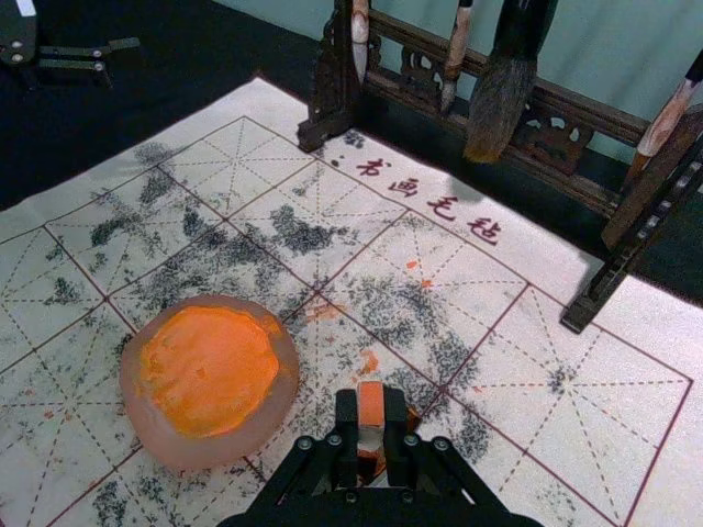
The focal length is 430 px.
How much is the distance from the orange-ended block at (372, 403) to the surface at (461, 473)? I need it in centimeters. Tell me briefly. Just about 3.9 cm.
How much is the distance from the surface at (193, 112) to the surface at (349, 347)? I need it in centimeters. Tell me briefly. Just about 29.6 cm.
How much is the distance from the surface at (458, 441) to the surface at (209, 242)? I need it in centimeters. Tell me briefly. Just about 21.3 cm.
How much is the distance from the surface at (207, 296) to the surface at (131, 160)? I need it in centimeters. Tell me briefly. Just about 18.5 cm.
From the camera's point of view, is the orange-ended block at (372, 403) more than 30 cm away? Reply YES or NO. NO
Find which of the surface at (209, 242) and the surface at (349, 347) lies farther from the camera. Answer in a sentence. The surface at (209, 242) is deeper.
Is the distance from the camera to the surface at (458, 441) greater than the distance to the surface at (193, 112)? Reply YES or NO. NO
